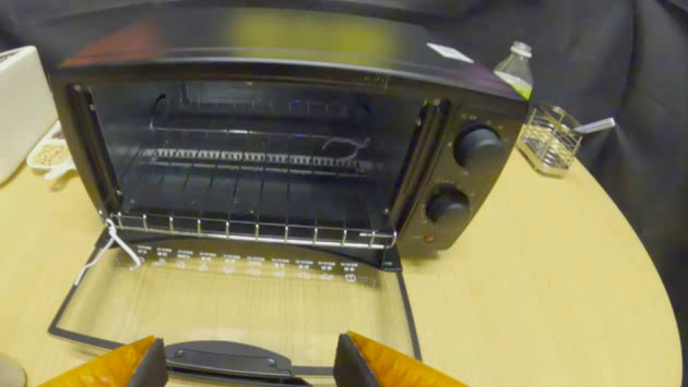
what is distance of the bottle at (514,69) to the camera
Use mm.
Close to 447 mm.
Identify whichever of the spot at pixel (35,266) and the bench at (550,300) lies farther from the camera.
The bench at (550,300), I'd say.
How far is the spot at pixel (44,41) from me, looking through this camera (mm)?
The spot at pixel (44,41) sits about 490 mm away.
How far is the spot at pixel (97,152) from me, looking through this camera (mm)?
Roughly 227 mm from the viewpoint.
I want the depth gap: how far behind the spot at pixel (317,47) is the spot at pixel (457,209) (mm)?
Roughly 42 mm farther from the camera.
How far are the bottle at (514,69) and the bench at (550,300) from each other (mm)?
My estimate is 347 mm.
